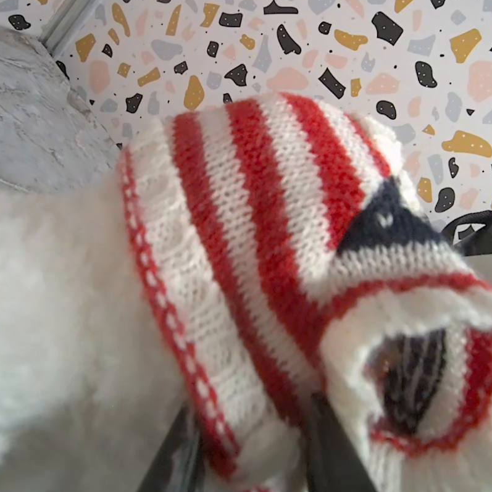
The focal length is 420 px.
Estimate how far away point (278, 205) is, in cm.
9.4
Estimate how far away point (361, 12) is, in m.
0.73
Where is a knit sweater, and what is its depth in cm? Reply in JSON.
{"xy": [309, 290], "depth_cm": 9.0}
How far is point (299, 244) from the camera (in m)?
0.09
